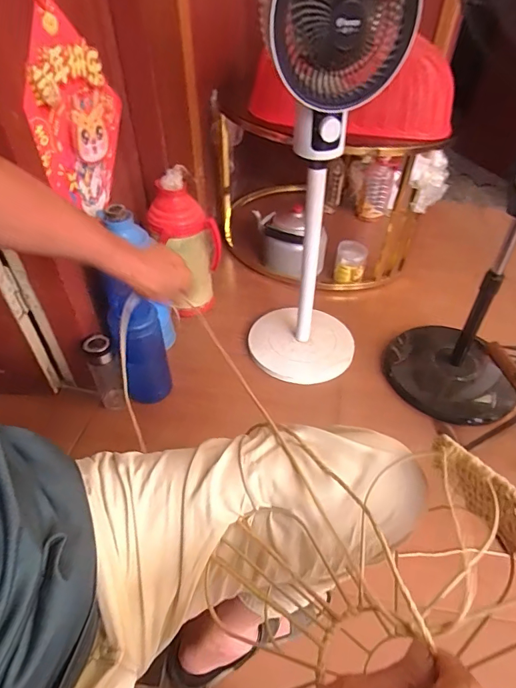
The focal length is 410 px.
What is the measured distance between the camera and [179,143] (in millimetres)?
1199

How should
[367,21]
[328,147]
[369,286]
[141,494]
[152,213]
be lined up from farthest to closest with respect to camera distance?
[369,286]
[152,213]
[328,147]
[367,21]
[141,494]

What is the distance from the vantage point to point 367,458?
1.287ft

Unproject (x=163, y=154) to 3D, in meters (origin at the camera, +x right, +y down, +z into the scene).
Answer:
(-0.249, -0.503, 1.205)

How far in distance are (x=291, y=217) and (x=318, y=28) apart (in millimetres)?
738

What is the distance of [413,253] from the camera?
5.058 ft

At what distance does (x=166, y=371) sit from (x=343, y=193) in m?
1.204

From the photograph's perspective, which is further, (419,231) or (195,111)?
(419,231)

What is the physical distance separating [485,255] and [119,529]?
1.640 m

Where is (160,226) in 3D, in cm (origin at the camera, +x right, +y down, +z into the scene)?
(-24.1, -29.0, 111.4)

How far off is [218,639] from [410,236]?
1.466 m

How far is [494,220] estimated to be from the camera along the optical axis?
1738 millimetres

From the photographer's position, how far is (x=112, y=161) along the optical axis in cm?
109.4

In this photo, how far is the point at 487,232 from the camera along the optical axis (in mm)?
1682

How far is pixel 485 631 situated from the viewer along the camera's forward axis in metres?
0.324

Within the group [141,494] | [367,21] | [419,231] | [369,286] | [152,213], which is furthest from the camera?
[419,231]

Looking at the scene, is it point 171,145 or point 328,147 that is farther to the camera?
point 171,145

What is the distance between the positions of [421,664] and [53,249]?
0.530 m

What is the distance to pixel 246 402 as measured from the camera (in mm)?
1081

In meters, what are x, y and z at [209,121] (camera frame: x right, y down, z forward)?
(-0.138, -0.655, 1.333)

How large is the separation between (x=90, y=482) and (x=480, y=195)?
7.447 feet

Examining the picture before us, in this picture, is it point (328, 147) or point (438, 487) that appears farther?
point (328, 147)

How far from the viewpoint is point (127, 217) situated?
965 millimetres
